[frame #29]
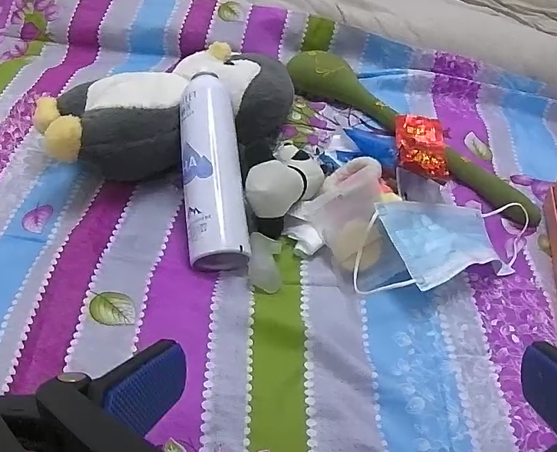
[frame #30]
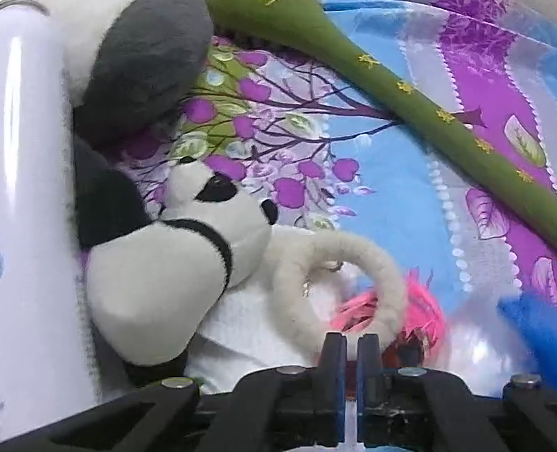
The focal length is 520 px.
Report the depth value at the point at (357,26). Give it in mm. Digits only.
457
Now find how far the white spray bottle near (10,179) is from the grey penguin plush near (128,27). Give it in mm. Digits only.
121
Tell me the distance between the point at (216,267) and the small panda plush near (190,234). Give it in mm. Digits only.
18
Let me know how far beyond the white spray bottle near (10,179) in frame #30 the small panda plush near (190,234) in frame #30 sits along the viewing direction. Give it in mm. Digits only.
32
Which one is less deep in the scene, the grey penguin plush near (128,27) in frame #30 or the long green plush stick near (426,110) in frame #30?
grey penguin plush
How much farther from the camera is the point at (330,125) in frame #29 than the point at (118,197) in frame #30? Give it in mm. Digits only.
497
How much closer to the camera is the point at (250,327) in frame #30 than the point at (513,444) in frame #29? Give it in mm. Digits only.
126
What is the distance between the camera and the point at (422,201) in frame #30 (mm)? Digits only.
342
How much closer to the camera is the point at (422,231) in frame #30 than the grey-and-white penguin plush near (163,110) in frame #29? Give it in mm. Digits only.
228
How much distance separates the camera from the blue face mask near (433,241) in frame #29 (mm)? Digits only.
484
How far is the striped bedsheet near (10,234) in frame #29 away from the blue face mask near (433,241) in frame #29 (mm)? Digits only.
451
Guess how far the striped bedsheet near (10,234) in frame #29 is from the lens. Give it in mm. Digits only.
524
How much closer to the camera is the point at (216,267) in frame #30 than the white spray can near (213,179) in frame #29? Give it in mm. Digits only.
282
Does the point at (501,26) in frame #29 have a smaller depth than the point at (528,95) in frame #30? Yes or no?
No
